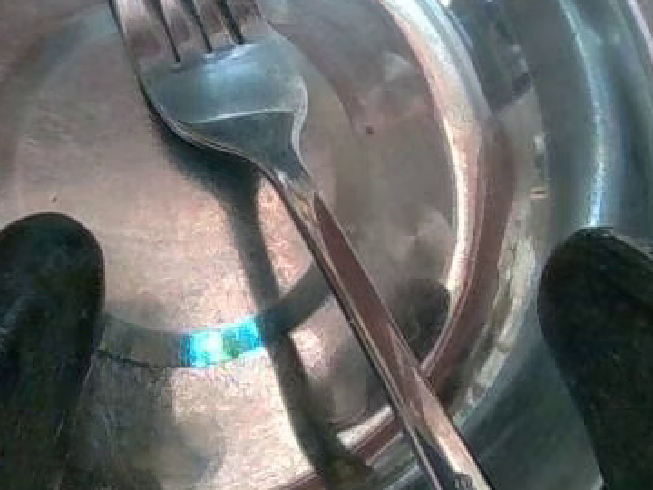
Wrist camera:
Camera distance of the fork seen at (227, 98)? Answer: 12.2 centimeters
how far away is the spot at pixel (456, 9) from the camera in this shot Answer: 14.1 centimeters
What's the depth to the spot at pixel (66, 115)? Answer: 12.3 centimeters
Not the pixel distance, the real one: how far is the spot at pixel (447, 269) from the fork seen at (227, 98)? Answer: 5.0 centimeters
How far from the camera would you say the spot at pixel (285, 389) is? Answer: 12.2 centimeters
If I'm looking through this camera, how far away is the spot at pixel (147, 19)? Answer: 12.4 centimeters
